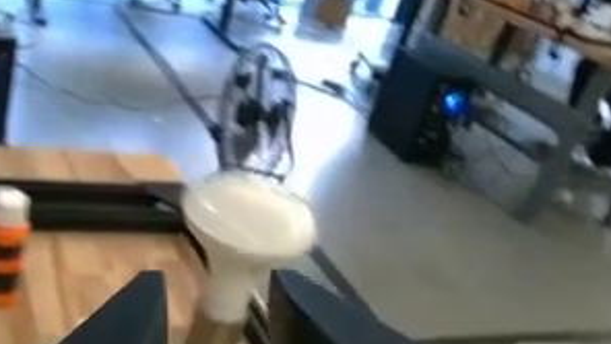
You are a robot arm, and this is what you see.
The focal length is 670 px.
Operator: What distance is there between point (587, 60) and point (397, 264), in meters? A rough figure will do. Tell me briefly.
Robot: Best guess: 1.5 m.
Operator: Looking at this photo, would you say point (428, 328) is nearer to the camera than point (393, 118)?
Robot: yes
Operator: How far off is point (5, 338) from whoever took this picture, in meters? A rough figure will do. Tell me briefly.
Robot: That's 0.5 m.
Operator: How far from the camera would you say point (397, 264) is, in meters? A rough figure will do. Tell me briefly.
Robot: Close to 2.6 m.
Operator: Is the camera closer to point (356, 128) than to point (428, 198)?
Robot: no
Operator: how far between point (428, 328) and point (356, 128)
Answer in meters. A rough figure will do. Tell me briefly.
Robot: Around 1.7 m.
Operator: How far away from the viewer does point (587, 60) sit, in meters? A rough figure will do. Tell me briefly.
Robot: It's roughly 3.4 m from the lens.
